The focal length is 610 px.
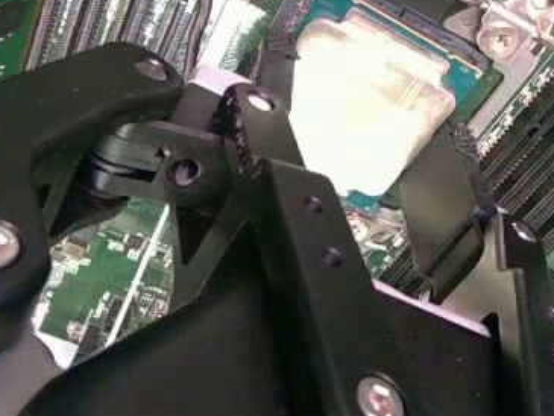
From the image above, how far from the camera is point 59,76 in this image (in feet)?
0.298

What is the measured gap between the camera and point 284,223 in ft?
0.260

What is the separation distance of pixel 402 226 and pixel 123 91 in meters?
0.108

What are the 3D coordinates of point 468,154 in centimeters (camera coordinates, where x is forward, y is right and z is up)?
(13.4, 4.3, 1.2)

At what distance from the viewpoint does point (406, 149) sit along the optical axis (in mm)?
146

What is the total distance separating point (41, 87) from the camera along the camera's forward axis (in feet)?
0.286

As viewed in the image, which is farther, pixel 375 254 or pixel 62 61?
pixel 375 254

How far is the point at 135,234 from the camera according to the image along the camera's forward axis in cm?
19.7

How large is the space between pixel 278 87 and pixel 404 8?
40mm

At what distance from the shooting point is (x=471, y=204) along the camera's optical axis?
0.396 feet

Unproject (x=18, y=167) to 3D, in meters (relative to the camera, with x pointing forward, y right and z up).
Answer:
(0.073, -0.030, 0.005)

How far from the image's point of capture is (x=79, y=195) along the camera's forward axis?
103 millimetres

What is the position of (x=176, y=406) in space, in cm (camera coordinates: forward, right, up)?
(6.2, -1.0, -1.9)

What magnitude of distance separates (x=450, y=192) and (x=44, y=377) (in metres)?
0.091

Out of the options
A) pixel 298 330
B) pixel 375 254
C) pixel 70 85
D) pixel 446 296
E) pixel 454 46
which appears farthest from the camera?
pixel 375 254

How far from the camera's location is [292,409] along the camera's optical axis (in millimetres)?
67

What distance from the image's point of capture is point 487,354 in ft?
0.291

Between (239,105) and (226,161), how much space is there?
0.010 meters

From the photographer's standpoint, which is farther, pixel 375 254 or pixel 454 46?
pixel 375 254

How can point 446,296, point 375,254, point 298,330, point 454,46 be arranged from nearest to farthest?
point 298,330
point 446,296
point 454,46
point 375,254

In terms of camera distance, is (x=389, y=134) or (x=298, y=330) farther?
(x=389, y=134)

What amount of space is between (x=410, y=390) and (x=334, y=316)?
0.011 metres

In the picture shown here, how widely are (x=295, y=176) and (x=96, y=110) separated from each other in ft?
0.100
